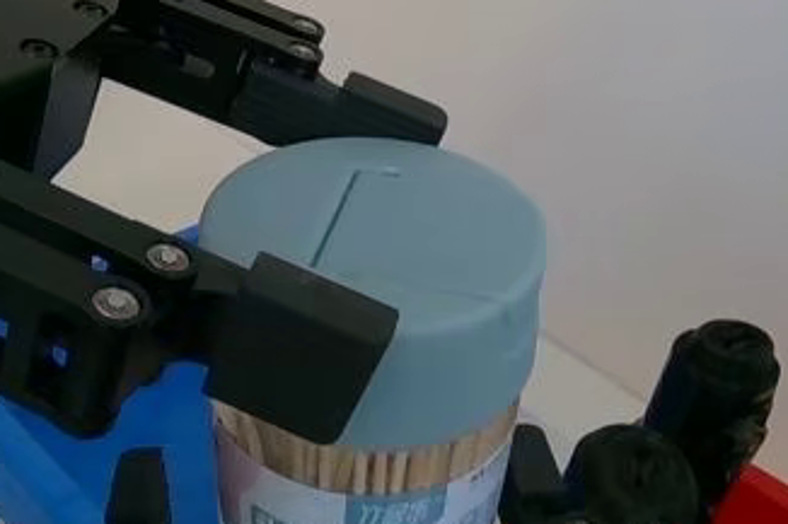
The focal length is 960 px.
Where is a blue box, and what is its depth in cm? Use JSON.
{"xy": [42, 476], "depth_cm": 36.1}
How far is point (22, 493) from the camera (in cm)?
36.9
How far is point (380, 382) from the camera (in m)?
0.12
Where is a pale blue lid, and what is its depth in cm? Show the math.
Position in the image: (407, 223)
Edges: (310, 143), (499, 411)
Span in pixels = √((499 - 310)² + (411 - 143)²) = 328 px
Physical span ≈ 4.8 cm
Depth = focal length × physical span / span in pixels = 960 × 4.8 / 328 = 14.0 cm
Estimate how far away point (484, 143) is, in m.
0.60
